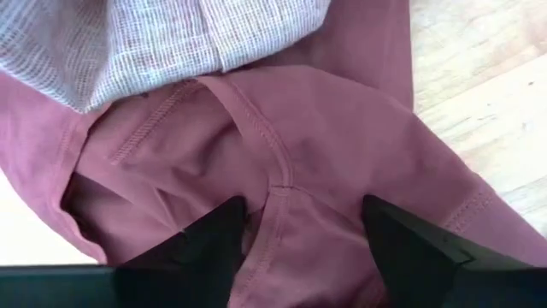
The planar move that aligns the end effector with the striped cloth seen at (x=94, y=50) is 60 mm to the left and 57 mm up.
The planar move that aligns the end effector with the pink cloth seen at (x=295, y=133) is 4 mm to the left and 32 mm up.
